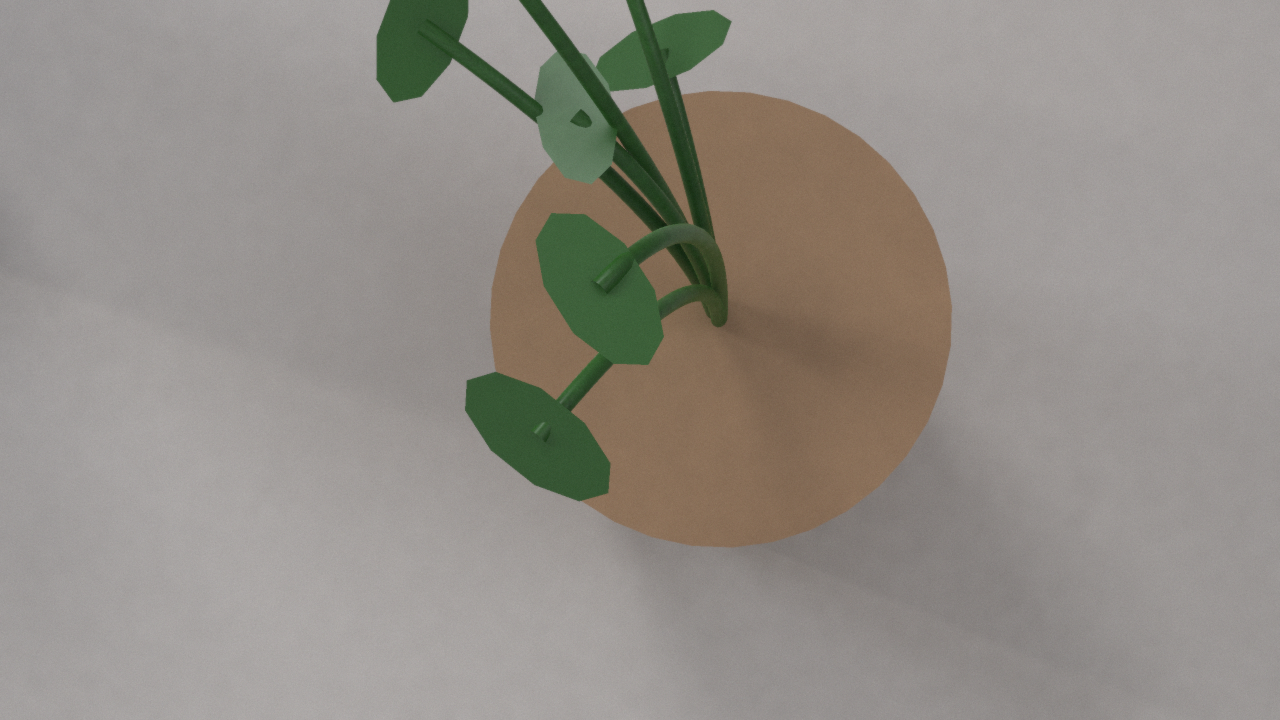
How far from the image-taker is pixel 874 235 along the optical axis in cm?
86.0

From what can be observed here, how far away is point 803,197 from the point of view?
0.862m

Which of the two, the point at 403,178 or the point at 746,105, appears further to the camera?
the point at 403,178

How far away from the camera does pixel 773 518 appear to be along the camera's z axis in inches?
33.47

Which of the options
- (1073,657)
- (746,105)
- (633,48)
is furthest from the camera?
(1073,657)

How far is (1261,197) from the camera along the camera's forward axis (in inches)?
38.19

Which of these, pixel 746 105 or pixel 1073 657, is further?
pixel 1073 657

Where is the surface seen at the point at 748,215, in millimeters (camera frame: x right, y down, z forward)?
(28, -37, 861)

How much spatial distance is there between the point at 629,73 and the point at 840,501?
127 millimetres

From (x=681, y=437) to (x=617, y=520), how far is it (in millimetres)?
27

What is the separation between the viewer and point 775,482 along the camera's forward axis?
0.851m

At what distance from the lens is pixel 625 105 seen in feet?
3.200

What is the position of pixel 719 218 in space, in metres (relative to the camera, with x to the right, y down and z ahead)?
(0.021, -0.037, 0.861)

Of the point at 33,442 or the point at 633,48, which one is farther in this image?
the point at 33,442

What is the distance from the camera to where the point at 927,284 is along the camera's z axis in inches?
33.79

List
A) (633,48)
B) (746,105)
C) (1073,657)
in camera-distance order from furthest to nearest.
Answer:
(1073,657) > (746,105) > (633,48)

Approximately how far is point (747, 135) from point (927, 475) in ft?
0.470

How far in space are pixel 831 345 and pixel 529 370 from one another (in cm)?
7.8

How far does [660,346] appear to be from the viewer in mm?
857

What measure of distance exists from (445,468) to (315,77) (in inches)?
4.81

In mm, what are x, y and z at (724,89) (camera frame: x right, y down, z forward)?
(25, -80, 976)

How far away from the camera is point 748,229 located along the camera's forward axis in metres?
0.861

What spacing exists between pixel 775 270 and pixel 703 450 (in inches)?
1.99
